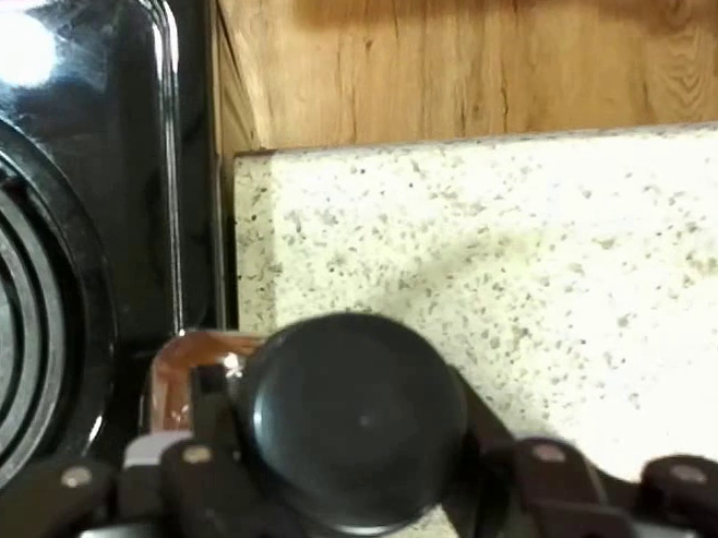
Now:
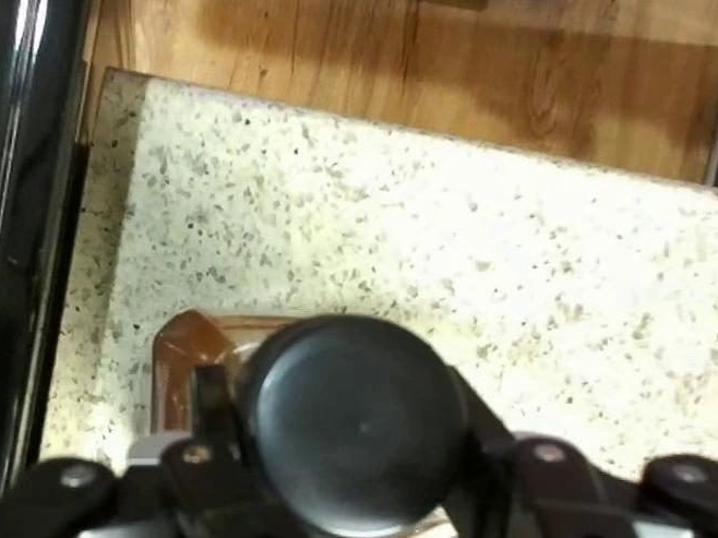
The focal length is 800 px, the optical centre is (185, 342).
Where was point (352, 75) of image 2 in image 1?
[460, 21]
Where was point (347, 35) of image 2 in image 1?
out of view
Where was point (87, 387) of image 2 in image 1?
hidden
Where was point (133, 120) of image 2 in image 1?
[265, 194]
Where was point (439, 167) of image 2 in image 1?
[546, 166]
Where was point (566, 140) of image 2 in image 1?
[710, 23]
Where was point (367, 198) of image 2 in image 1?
[484, 209]
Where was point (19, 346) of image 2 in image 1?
hidden
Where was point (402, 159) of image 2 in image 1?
[509, 168]
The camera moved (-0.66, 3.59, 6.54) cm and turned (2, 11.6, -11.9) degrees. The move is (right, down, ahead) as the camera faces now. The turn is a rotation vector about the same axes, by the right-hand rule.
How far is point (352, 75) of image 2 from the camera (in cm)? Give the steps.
In image 1: (460, 21)
Lens distortion: small
Without the rotation = (460, 21) rotated by (-2, -11.6, 11.9) degrees = (340, 112)
Parallax in y = 112 - 75 = 37 px
Pixels from centre = 112 - 342 = -230 px
Depth = (focal length · move down - pixels from centre · move ahead) / parallax = (800 · 3.59 - (-230) · 6.54) / 37 = (2872 - (-1504.2)) / 37 = 4376.2 / 37 = 118.3 cm
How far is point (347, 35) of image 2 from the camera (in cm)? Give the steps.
In image 1: out of view, so can't triangulate
Depth by eye ≈ 116.6 cm
